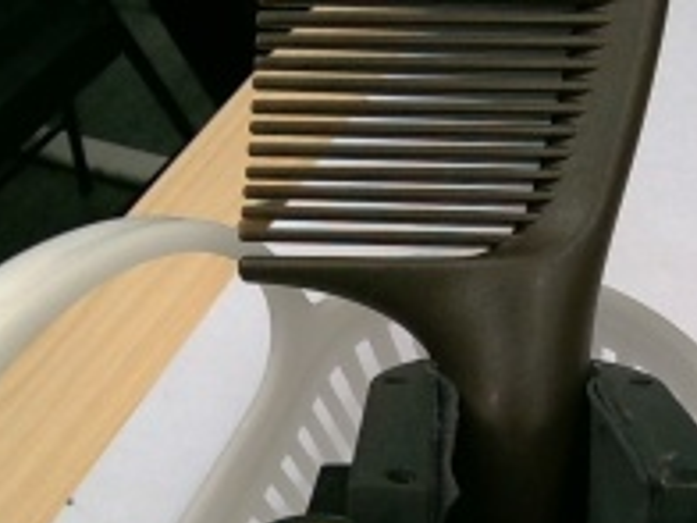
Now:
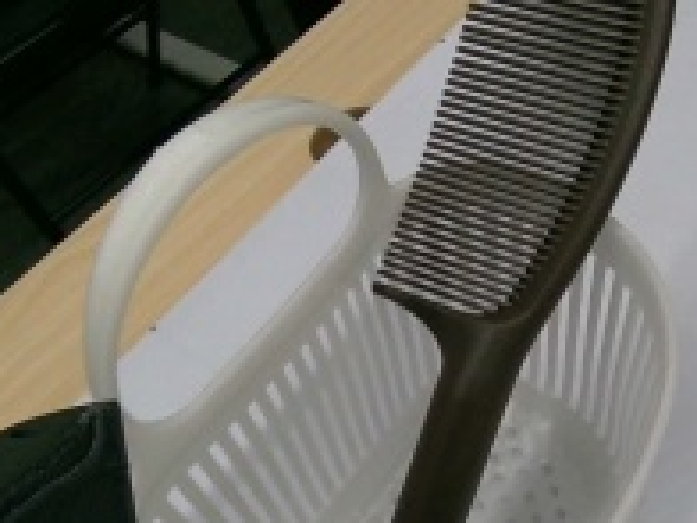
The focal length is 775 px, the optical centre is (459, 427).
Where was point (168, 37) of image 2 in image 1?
[92, 142]
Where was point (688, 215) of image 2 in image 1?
[687, 257]
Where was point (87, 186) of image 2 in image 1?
hidden
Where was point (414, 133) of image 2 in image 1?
hidden
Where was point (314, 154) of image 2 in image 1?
[239, 254]
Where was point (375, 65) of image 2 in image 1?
hidden
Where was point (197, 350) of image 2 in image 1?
out of view
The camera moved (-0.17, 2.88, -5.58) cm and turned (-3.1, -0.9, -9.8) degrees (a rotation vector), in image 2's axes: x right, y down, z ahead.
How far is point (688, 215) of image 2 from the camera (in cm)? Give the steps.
In image 1: (687, 257)
Lens distortion: small
Without the rotation = (687, 257) rotated by (3.1, 0.9, 9.8) degrees = (733, 255)
Parallax in x = 733 - 688 = 45 px
Pixels from centre = 733 - 459 = 274 px
Depth = (focal length * move right - pixels from centre * move ahead) / parallax = (775 * (-0.17) - 274 * (-5.58)) / 45 = (-131.75 - (-1528.92)) / 45 = 1397.17 / 45 = 31.0 cm
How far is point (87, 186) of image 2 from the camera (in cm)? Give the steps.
In image 1: hidden, so can't triangulate
Depth by eye: about 136.0 cm
